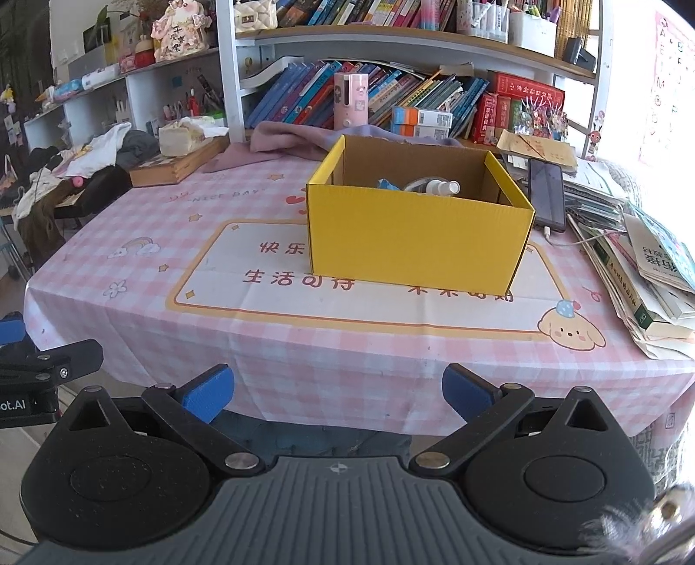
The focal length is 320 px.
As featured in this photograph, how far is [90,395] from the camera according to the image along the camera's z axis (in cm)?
6.8

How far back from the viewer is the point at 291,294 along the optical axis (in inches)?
14.65

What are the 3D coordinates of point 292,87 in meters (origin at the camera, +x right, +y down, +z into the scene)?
(-0.119, -0.545, 0.752)

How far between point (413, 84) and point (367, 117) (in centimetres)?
15.8

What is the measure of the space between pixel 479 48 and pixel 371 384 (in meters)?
0.83

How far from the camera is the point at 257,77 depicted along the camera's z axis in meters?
0.70

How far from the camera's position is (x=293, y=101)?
2.546ft

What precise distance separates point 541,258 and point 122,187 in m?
1.03

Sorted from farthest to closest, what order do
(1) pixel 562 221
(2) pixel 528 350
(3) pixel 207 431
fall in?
(1) pixel 562 221
(2) pixel 528 350
(3) pixel 207 431

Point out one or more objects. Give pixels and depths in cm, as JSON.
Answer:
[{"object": "phone", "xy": [549, 192], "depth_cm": 49.2}, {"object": "pink checked tablecloth", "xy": [304, 347], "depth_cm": 31.9}, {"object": "white spray bottle", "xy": [441, 187], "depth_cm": 39.3}, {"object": "yellow cardboard box", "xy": [417, 236], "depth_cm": 33.2}]

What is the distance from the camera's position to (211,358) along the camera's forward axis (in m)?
0.36

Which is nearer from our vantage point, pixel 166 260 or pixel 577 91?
pixel 166 260

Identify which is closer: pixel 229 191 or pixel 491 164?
pixel 491 164

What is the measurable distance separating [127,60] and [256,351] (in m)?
1.07

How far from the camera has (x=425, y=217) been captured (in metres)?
0.32

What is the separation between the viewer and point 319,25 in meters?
0.63

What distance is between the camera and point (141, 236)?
48.7 centimetres

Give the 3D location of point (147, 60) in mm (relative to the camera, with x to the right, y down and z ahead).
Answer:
(-583, -704, 686)
